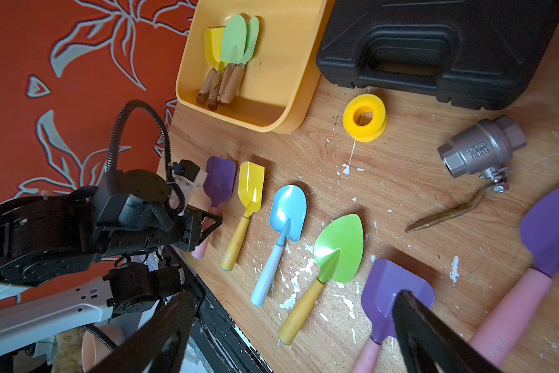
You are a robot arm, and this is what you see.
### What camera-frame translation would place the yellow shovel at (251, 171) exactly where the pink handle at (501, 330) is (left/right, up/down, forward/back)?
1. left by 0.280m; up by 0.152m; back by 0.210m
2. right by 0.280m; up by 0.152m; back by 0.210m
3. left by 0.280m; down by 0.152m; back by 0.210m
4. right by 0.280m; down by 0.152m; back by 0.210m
4

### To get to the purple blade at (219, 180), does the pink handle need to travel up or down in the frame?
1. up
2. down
1

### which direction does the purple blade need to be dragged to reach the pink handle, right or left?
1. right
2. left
1

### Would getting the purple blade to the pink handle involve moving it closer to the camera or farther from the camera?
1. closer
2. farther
1

